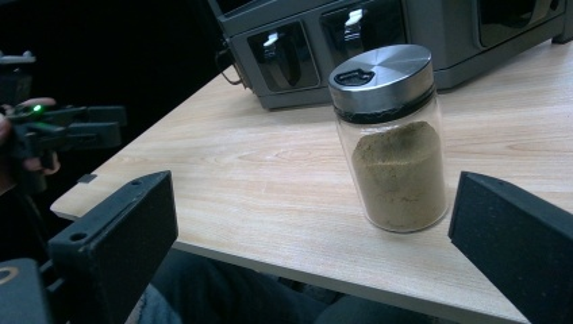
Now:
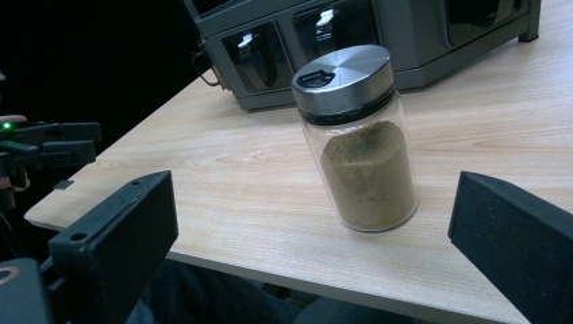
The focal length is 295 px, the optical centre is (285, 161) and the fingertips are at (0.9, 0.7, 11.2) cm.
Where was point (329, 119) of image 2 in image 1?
[368, 117]
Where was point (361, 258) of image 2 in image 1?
[392, 258]
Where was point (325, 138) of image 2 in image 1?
[357, 137]
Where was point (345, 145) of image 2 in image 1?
[377, 144]
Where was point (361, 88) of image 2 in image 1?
[401, 87]
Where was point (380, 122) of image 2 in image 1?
[414, 122]
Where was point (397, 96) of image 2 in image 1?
[436, 96]
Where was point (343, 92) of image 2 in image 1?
[383, 91]
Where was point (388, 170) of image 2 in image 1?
[423, 171]
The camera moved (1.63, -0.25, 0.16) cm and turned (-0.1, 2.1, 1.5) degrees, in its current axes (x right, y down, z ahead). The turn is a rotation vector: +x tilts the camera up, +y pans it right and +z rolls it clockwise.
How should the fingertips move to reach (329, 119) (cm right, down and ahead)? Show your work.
Match in image 1: (368, 117)
Lens distortion: small
With the camera's turn undone = (368, 117) rotated by (0.1, -2.1, -1.5) degrees = (355, 115)
Disparity in x = 355 - 329 = 26 px
Pixels from centre = 355 - 285 = 70 px
Depth = (focal length · move right - pixels from centre · move ahead) / disparity = (295 · 1.63 - 70 · 0.16) / 26 = (480.85 - 11.2) / 26 = 469.65 / 26 = 18.1 cm
Right of the camera = (x - centre x) · depth / focal length = (329 - 285) · 18.1 / 295 = 2.7 cm
Down from the camera = (y - centre y) · depth / focal length = (119 - 161) · 18.1 / 295 = -2.6 cm
Offset = (right, down, depth) - fingertips = (2.7, -2.6, 18.1) - (0.9, 0.7, 11.2) = (1.8, -3.3, 6.9) cm
Would closing now pinch that exact spot? no
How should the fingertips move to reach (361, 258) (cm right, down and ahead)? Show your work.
Match in image 1: (392, 258)
Lens distortion: small
With the camera's turn undone = (392, 258) rotated by (0.1, -2.1, -1.5) degrees = (382, 254)
Disparity in x = 382 - 361 = 21 px
Pixels from centre = 382 - 285 = 97 px
Depth = (focal length · move right - pixels from centre · move ahead) / disparity = (295 · 1.63 - 97 · 0.16) / 21 = (480.85 - 15.52) / 21 = 465.33 / 21 = 22.2 cm
Right of the camera = (x - centre x) · depth / focal length = (361 - 285) · 22.2 / 295 = 5.7 cm
Down from the camera = (y - centre y) · depth / focal length = (258 - 161) · 22.2 / 295 = 7.3 cm
Offset = (right, down, depth) - fingertips = (5.7, 7.3, 22.2) - (0.9, 0.7, 11.2) = (4.8, 6.6, 11.0) cm
Would closing now pinch that exact spot? no
